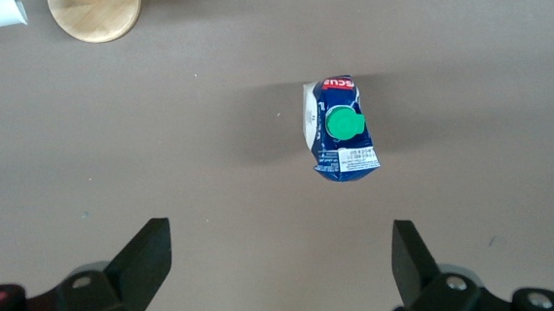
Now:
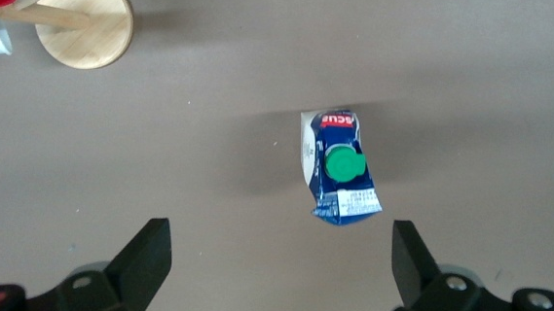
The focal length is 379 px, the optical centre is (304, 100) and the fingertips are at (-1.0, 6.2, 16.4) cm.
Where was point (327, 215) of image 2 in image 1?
[328, 171]
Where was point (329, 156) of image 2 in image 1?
[330, 116]
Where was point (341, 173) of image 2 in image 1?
[342, 132]
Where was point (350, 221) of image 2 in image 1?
[350, 176]
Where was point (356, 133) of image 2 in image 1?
[356, 98]
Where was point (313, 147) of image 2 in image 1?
[314, 112]
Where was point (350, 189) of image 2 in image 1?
[350, 147]
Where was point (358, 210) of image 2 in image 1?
[358, 166]
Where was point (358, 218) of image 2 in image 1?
[358, 173]
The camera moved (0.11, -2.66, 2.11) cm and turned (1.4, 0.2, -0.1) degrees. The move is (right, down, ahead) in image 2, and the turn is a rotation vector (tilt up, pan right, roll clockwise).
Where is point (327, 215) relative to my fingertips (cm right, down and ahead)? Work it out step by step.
Same point in image 1: (328, 171)
Lens distortion: small
With the camera's turn undone = (328, 171) rotated by (-1.4, -0.2, 0.1) degrees = (327, 181)
Shift in y = 181 - 215 = -34 px
Pixels from centre = 181 - 100 = 81 px
Depth = (focal length · move down - pixels from centre · move ahead) / shift = (379 · (-2.66) - 81 · 2.11) / (-34) = (-1008.14 - 170.91) / (-34) = -1179.05 / (-34) = 34.7 cm
Right of the camera = (x - centre x) · depth / focal length = (327 - 304) · 34.7 / 379 = 2.1 cm
Down from the camera = (y - centre y) · depth / focal length = (215 - 100) · 34.7 / 379 = 10.5 cm
From the fingertips = (right, down, depth) - fingertips = (2.1, 10.5, 34.7) - (-1.0, 6.2, 16.4) = (3.1, 4.3, 18.3) cm
Would closing now pinch that exact spot? no
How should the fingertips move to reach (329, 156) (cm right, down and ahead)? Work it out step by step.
Same point in image 1: (330, 116)
Lens distortion: small
With the camera's turn undone = (330, 116) rotated by (-1.4, -0.2, 0.1) degrees = (329, 125)
Shift in y = 125 - 156 = -31 px
Pixels from centre = 125 - 100 = 25 px
Depth = (focal length · move down - pixels from centre · move ahead) / shift = (379 · (-2.66) - 25 · 2.11) / (-31) = (-1008.14 - 52.75) / (-31) = -1060.89 / (-31) = 34.2 cm
Right of the camera = (x - centre x) · depth / focal length = (329 - 304) · 34.2 / 379 = 2.3 cm
Down from the camera = (y - centre y) · depth / focal length = (156 - 100) · 34.2 / 379 = 5.1 cm
From the fingertips = (right, down, depth) - fingertips = (2.3, 5.1, 34.2) - (-1.0, 6.2, 16.4) = (3.3, -1.1, 17.8) cm
Would closing now pinch that exact spot? no
